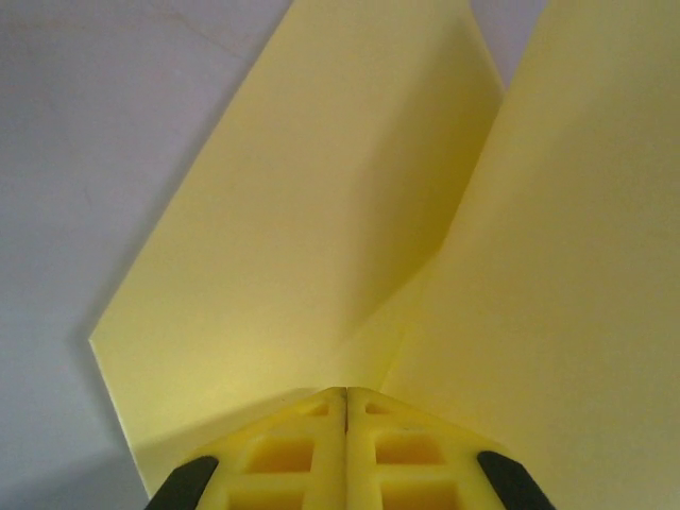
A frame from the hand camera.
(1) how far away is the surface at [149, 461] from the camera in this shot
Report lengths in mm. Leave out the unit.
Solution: 78
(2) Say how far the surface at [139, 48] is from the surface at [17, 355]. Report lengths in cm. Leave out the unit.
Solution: 4.7
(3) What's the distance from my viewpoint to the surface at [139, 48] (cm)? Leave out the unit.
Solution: 5.9
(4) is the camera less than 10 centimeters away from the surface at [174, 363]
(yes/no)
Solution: yes
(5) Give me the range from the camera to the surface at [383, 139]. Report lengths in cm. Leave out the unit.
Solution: 9.5
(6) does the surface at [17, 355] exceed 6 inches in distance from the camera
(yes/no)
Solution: no
